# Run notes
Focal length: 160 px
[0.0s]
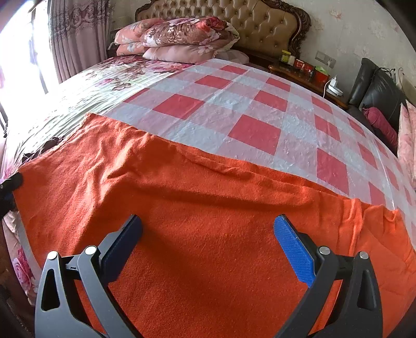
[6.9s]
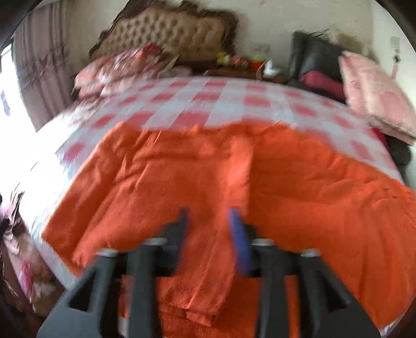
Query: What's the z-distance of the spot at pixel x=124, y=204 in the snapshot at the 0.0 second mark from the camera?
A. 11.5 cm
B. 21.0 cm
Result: A.
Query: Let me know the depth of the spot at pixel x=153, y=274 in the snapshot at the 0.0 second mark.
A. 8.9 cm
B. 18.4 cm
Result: A.
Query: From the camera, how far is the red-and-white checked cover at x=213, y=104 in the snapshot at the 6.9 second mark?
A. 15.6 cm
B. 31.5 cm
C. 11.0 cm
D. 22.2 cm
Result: B.
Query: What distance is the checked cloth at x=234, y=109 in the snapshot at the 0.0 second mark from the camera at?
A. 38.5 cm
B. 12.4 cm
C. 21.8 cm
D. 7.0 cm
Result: C.
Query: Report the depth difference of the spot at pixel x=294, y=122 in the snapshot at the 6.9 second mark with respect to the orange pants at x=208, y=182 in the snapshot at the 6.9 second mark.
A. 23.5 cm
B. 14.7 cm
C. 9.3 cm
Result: C.
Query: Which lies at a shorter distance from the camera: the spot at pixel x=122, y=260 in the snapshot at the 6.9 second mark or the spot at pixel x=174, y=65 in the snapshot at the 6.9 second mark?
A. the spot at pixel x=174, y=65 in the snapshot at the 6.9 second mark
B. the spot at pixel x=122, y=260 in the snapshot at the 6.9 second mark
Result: B.
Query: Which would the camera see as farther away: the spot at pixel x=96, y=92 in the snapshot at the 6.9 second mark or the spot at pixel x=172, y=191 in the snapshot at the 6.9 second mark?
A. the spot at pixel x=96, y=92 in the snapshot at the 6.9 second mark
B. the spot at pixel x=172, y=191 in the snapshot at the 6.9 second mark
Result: A.
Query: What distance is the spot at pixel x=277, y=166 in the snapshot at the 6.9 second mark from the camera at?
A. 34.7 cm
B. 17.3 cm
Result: B.
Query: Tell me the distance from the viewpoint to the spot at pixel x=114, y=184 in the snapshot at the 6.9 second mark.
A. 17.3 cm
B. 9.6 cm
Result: A.
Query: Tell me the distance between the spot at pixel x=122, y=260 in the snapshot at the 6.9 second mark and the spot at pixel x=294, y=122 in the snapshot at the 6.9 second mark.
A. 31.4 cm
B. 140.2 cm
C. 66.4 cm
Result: A.
